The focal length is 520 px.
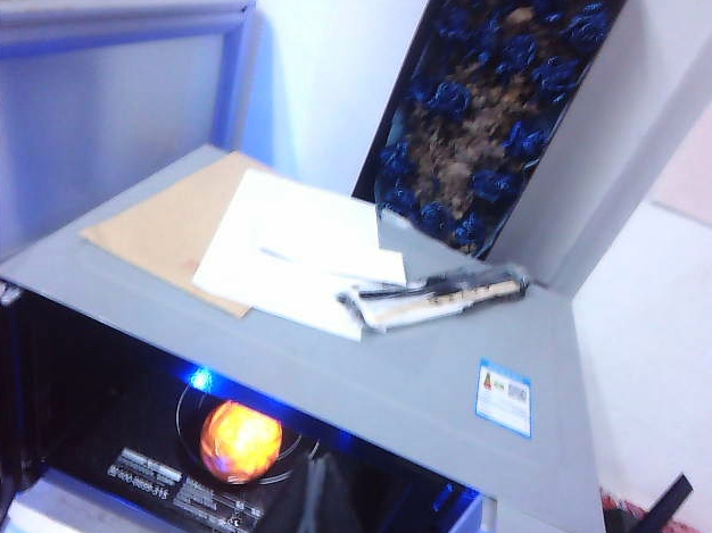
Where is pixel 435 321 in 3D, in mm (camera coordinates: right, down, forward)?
(70, 49, 458)

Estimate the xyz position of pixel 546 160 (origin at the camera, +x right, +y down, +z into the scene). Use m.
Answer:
(0.282, -0.157, 0.762)

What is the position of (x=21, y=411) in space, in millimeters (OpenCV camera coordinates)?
(-258, 112, 404)

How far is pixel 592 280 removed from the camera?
613 mm

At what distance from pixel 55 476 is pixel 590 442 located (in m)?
0.47

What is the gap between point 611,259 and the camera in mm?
595

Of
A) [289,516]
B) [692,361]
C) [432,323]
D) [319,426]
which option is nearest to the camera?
[289,516]

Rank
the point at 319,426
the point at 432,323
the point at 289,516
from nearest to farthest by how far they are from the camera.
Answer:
1. the point at 289,516
2. the point at 319,426
3. the point at 432,323

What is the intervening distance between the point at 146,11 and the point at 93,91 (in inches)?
4.31

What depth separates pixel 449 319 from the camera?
1.530 ft

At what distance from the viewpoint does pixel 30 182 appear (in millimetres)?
581

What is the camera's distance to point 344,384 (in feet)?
1.21

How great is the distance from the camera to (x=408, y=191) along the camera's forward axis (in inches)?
27.68

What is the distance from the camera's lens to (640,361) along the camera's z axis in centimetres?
63.2

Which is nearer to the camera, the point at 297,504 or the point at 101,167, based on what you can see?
the point at 297,504

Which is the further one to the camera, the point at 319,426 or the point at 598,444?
the point at 598,444

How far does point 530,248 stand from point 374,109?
13.20 inches

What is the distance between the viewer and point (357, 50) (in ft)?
2.64

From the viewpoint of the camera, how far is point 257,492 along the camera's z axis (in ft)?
1.72

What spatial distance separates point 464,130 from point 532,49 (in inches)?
4.85

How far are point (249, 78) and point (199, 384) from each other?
0.67m

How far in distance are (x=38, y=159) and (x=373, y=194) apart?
401mm

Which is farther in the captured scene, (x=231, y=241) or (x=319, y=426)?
(x=231, y=241)
